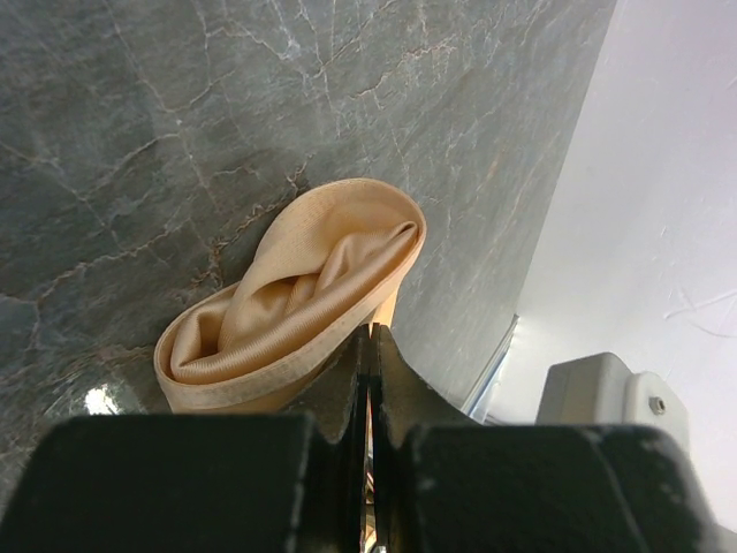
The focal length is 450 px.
Query: depth from camera for point x=66, y=478
A. 1.9cm B. 3.1cm C. 5.0cm
Result: B.
Query: Quick one: point x=257, y=328 or point x=51, y=239, which is farther out from the camera?
A. point x=51, y=239 B. point x=257, y=328
Result: B.
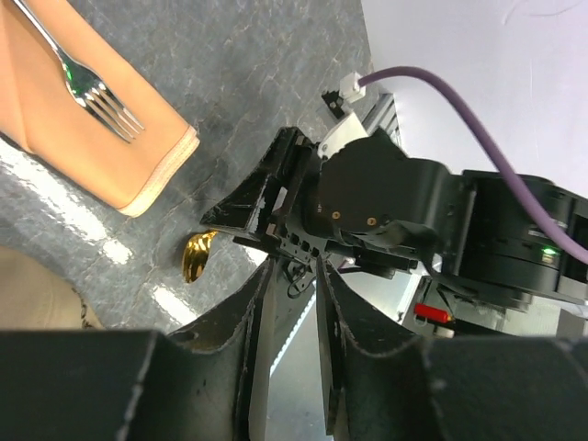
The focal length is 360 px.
Query: depth from camera for point x=299, y=118
A. 45.8cm B. 24.2cm
Result: A.
Query: Quick one: point x=392, y=36 or point x=376, y=271, which is farther out from the camera?
A. point x=376, y=271 B. point x=392, y=36
Result: B.
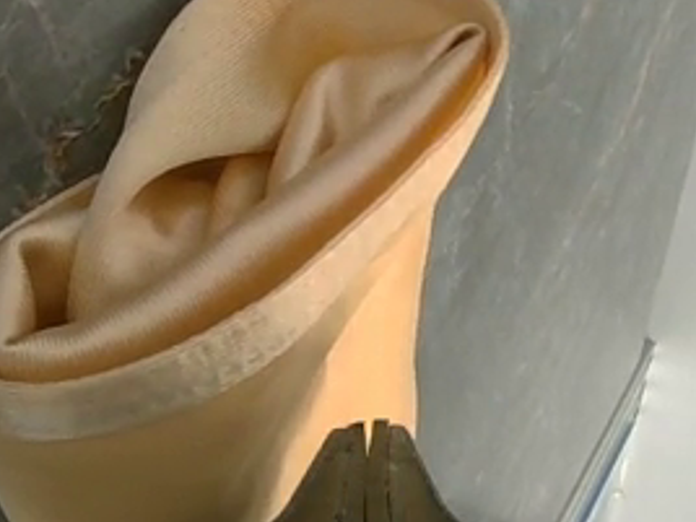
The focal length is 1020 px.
Query: depth from camera for point x=590, y=351
A. 51.1cm B. 92.1cm C. 28.4cm
Result: A.
Query: Quick one: point x=331, y=367 or point x=559, y=159, which is farther out from the camera?
A. point x=331, y=367 B. point x=559, y=159
Result: B.
